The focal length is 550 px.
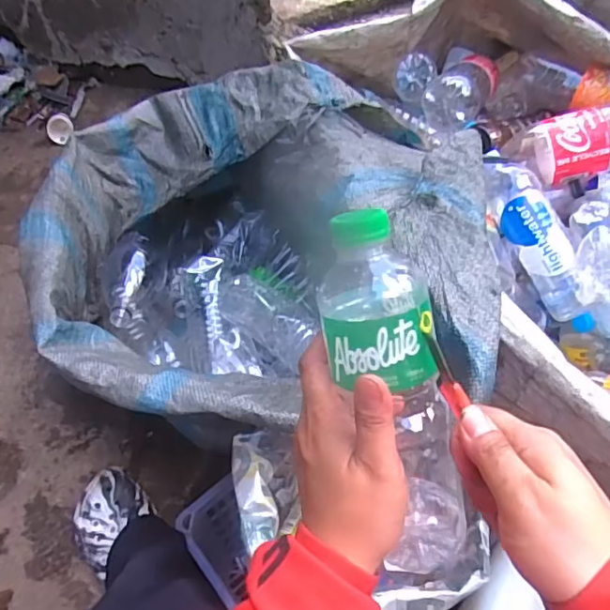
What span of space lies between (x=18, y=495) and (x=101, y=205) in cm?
46.1

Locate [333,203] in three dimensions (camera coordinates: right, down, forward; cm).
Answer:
(3.5, -12.4, 66.7)

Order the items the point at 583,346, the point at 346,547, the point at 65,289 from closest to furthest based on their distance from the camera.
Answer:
the point at 346,547 < the point at 65,289 < the point at 583,346

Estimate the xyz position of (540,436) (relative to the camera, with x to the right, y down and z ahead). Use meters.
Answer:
(0.115, 0.064, 0.266)

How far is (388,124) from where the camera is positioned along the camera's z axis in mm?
830

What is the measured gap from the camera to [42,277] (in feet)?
2.092

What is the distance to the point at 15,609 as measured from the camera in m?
0.723

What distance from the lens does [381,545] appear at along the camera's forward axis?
0.896 ft

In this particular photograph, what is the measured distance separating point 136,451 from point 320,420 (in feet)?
2.092

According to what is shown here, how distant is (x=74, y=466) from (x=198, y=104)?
1.968ft

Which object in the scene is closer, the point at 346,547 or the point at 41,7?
the point at 346,547

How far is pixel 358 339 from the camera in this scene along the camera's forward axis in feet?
0.917

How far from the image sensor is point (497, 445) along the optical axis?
26.3 cm

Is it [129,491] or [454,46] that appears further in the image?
[454,46]

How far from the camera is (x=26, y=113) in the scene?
1741 mm

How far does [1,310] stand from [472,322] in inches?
35.20

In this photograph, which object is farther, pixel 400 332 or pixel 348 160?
pixel 348 160

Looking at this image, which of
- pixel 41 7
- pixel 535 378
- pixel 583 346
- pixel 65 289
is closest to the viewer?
pixel 535 378

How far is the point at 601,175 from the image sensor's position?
2.790ft

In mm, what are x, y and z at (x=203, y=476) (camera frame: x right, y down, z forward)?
(-154, 260, 826)

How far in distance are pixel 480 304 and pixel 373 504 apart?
1.052ft

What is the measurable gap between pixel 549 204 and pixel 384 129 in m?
0.269

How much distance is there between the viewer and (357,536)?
0.891ft
